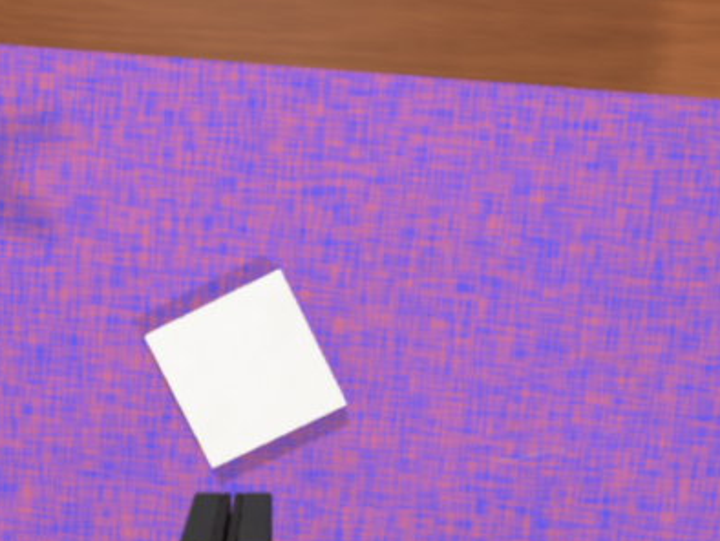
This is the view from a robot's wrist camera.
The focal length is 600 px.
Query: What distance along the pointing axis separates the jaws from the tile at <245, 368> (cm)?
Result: 9.7
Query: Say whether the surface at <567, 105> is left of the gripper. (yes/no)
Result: no
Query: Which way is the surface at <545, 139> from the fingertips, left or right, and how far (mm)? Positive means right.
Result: 110
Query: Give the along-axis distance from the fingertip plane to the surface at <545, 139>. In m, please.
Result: 0.104
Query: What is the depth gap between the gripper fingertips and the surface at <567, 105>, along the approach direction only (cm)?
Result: 10.4
